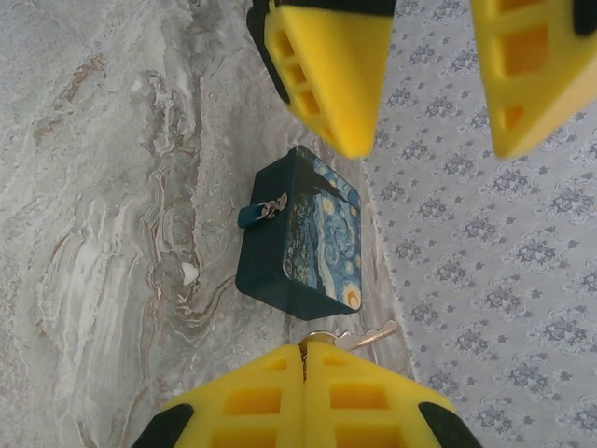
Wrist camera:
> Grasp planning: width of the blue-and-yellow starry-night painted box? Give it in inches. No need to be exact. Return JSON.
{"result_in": 6}
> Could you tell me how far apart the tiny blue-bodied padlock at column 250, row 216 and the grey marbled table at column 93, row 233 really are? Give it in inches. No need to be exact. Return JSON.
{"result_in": 6}
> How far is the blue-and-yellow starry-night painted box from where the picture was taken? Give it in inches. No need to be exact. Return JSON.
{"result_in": 15}
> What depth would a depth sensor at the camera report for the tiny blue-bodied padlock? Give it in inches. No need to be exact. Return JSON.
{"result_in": 16}
